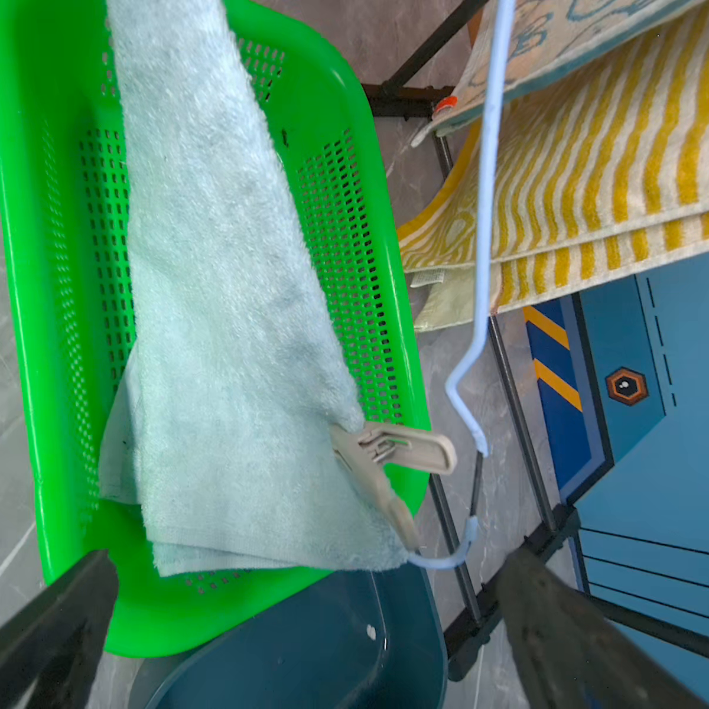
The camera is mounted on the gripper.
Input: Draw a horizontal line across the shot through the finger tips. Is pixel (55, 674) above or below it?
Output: below
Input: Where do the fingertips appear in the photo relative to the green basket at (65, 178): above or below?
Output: below
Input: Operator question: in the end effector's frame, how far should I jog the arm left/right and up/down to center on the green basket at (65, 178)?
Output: left: 7.0 in, then up: 2.4 in
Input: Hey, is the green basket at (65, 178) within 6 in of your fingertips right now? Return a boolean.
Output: false
